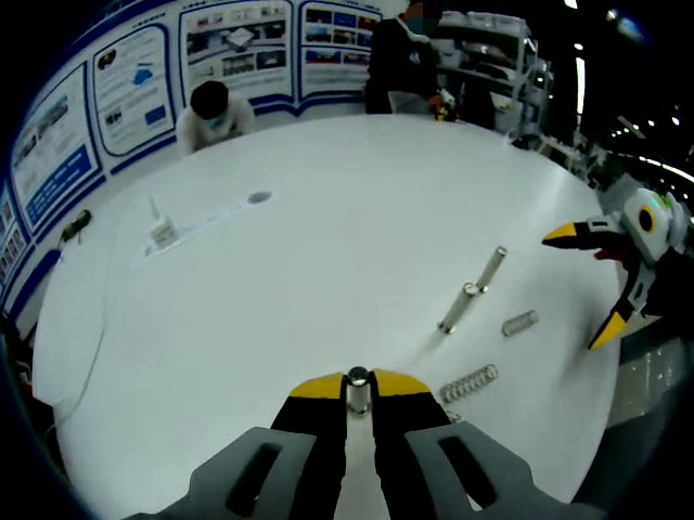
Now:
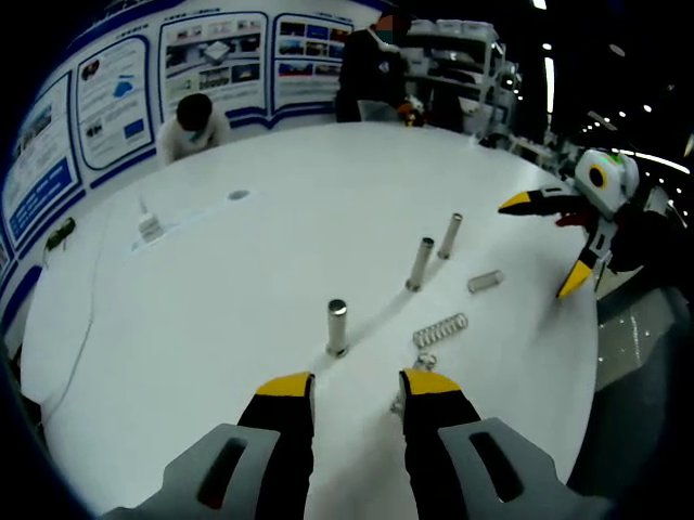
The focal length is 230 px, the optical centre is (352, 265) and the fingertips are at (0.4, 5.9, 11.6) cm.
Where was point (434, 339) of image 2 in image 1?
[462, 393]
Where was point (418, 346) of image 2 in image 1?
[444, 400]
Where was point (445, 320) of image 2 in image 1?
[474, 373]
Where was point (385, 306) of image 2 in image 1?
[413, 349]
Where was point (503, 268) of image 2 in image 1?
[538, 306]
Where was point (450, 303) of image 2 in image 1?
[482, 348]
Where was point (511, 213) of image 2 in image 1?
[554, 246]
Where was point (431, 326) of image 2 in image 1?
[459, 380]
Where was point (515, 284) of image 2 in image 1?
[548, 324]
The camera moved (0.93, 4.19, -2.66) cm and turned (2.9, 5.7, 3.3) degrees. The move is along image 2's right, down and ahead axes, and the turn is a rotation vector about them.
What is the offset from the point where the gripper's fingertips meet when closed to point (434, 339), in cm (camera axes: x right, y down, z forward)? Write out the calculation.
Match in image 1: (462, 393)
Lens distortion: too large to triangulate
Depth by eye ~ 17.5 cm
Right of the camera ~ 6.8 cm
Down from the camera ~ 6.2 cm
From the fingertips = (right, down, depth) - fingertips = (6.8, 6.2, 17.5) - (0.4, 5.9, 11.6) = (6.4, 0.3, 5.9) cm
Would the fingertips close on that exact spot? no
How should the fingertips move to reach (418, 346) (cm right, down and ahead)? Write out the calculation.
Match in image 1: (444, 400)
Lens distortion: too large to triangulate
Depth by eye ~ 17.6 cm
Right of the camera ~ 5.4 cm
Down from the camera ~ 6.7 cm
From the fingertips = (right, down, depth) - fingertips = (5.4, 6.7, 17.6) - (0.4, 5.9, 11.6) = (5.0, 0.8, 6.0) cm
Would the fingertips close on that exact spot? no
